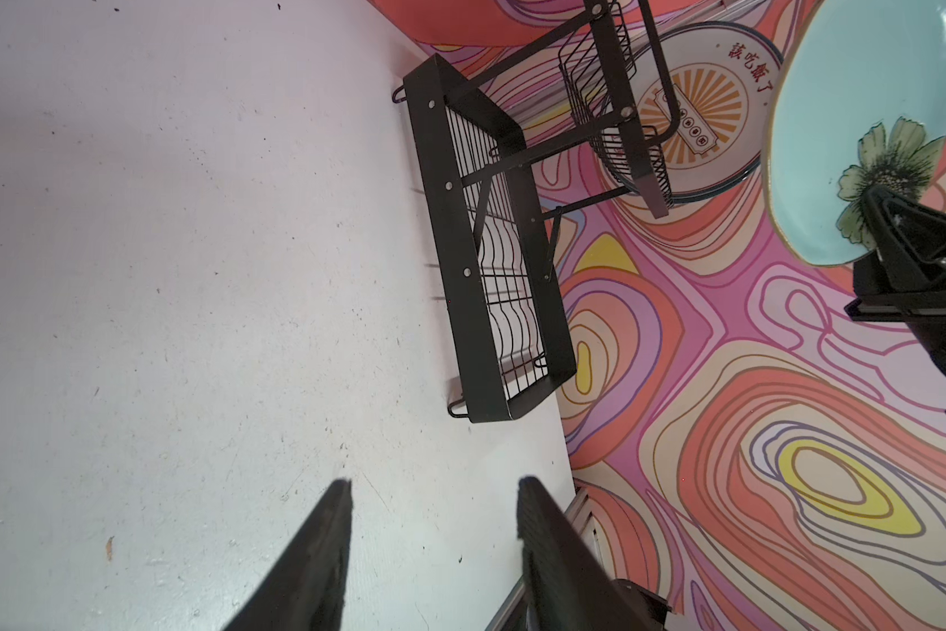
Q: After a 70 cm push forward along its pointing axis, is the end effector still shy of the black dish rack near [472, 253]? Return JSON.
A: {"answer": false}
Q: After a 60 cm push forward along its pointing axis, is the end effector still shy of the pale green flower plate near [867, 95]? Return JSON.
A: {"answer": false}
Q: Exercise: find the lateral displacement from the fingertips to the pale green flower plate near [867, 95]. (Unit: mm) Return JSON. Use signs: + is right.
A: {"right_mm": 318}
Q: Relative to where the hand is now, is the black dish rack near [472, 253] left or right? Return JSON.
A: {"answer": "right"}
